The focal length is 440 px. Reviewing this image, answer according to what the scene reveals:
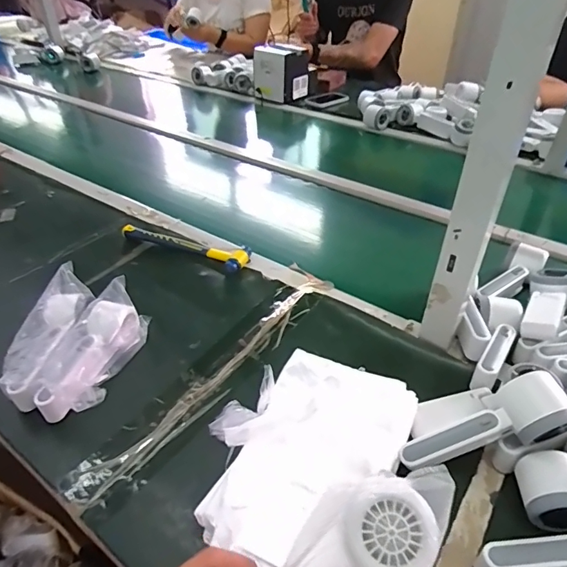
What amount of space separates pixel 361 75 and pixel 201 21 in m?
0.630

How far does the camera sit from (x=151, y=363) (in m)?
0.577

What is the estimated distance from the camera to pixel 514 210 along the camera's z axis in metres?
1.142

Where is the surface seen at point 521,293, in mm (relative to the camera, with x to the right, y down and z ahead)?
(371, 16, 689)

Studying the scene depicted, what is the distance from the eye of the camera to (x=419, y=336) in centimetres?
58.9

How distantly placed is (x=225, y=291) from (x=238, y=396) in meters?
0.208

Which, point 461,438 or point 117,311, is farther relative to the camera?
point 117,311

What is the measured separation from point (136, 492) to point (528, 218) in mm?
1084

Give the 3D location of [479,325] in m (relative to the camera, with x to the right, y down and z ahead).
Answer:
(0.249, 0.054, 0.562)

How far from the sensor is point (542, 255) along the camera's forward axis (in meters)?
0.677

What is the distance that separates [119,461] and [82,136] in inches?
52.22

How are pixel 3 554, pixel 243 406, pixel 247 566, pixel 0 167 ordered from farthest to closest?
pixel 0 167 → pixel 3 554 → pixel 243 406 → pixel 247 566

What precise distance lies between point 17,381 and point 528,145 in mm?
1162

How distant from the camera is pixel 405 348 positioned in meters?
0.577

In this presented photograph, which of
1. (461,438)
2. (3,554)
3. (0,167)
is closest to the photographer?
(461,438)

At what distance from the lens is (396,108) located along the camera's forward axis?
121.6cm

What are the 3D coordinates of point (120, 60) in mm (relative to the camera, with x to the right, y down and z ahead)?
(-667, -913, 1812)

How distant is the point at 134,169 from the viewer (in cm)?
158.5

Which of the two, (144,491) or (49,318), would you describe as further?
(49,318)

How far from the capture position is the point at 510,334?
0.552 m

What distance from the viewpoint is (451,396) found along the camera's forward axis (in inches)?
19.63

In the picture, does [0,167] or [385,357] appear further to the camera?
[0,167]

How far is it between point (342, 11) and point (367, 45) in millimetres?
234
